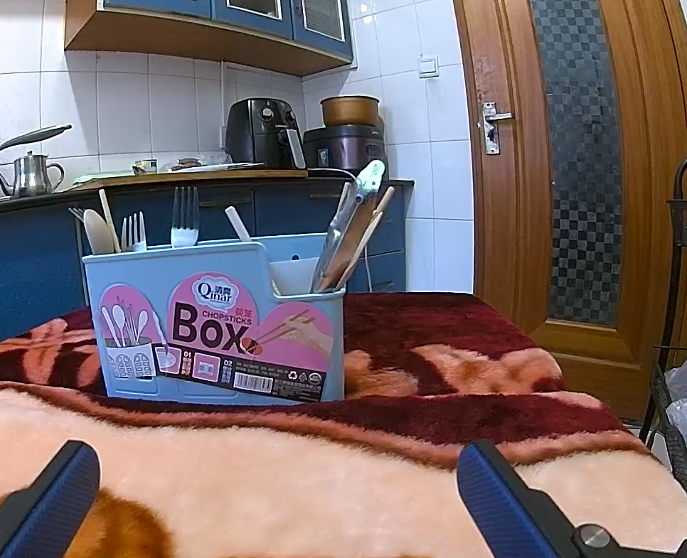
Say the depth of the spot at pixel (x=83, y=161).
116 centimetres from the camera.
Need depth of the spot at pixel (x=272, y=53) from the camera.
151 centimetres from the camera.
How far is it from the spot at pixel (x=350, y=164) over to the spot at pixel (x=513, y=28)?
Roughly 79 centimetres.
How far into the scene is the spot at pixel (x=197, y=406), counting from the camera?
It's roughly 28 centimetres from the lens.
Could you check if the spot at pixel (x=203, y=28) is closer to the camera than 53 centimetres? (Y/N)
N
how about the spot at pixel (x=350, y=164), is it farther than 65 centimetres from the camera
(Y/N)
Y
